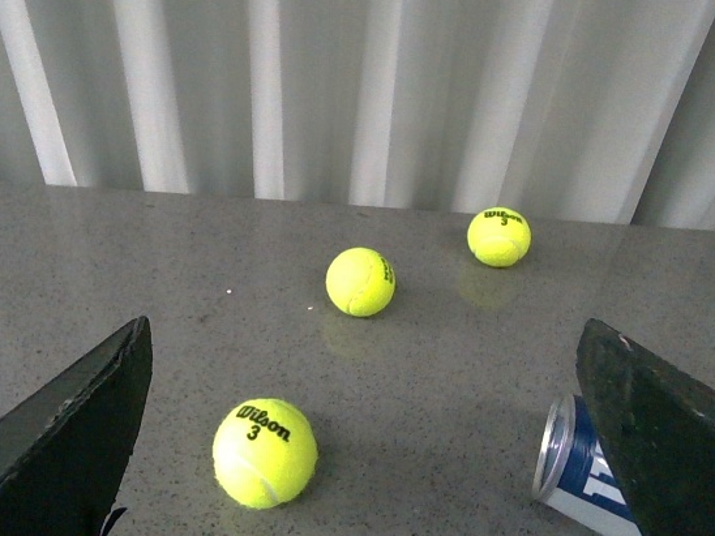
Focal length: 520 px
Q1. The can, left or right of the fingertips, and how much?
a) right by 14 centimeters
b) left by 14 centimeters
A1. a

Q2. How far forward must the end effector still travel before its fingertips come level with the can?
a) 6 centimeters
b) 11 centimeters
A2. b

